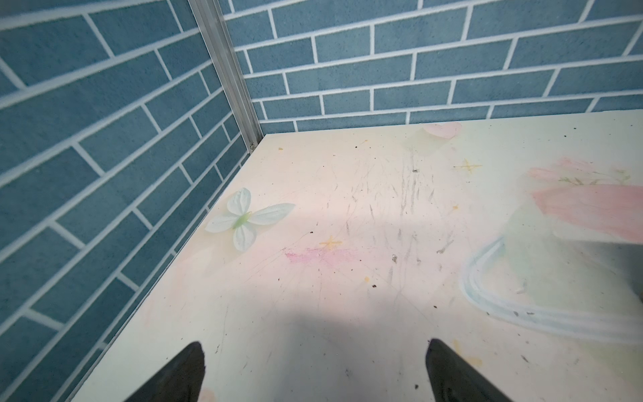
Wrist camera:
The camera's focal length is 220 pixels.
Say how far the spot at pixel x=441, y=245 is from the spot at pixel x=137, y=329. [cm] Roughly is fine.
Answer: ~30 centimetres
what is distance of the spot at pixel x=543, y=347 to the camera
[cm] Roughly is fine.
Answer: ~15 centimetres
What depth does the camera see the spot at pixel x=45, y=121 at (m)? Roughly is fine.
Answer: ~0.21 metres
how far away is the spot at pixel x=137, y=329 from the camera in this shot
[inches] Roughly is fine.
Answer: ~9 inches
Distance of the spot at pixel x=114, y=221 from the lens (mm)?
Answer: ~263 millimetres
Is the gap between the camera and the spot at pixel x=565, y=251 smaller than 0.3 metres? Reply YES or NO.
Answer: YES
